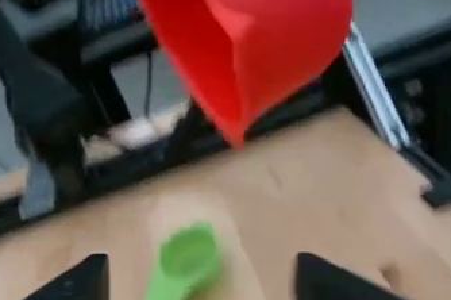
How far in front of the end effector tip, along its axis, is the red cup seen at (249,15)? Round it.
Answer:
3 cm
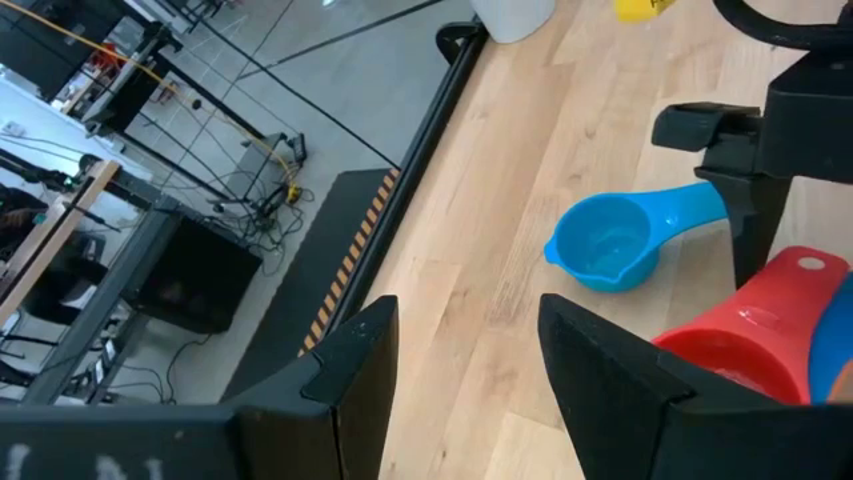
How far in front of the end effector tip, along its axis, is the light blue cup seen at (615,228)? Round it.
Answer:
23 cm
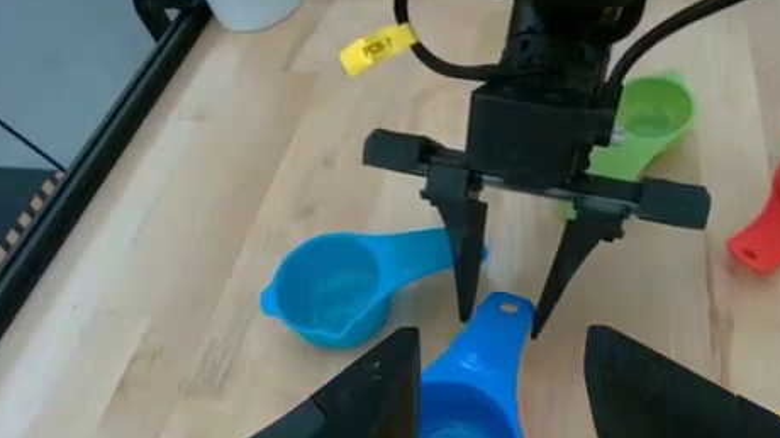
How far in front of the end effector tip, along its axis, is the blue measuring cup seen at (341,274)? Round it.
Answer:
25 cm
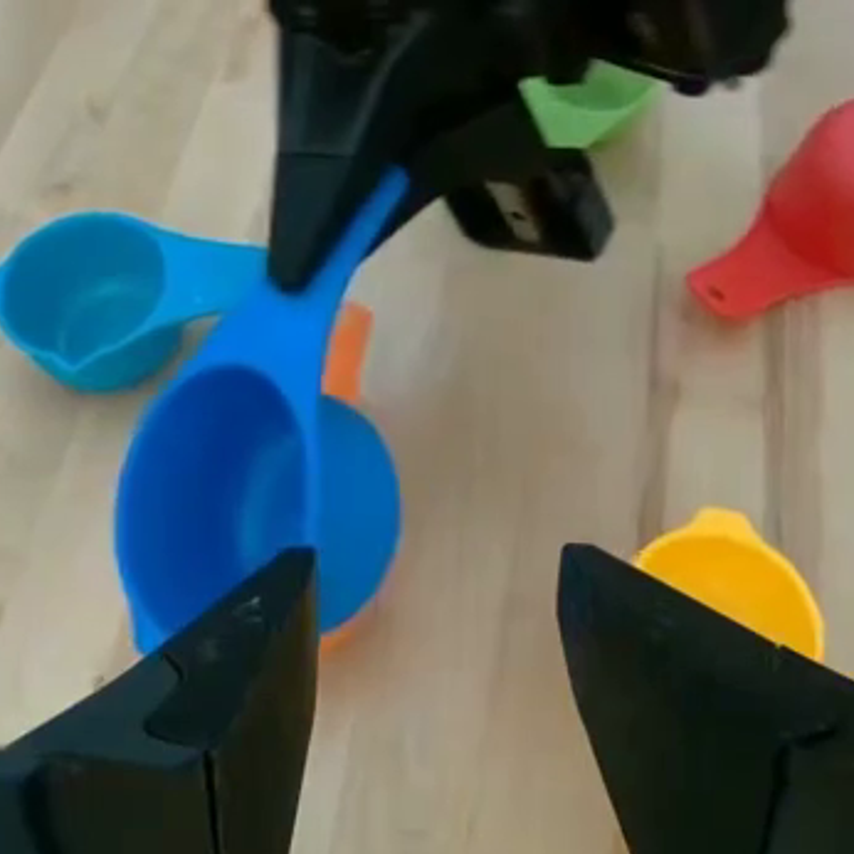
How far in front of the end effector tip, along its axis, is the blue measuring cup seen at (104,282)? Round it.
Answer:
26 cm
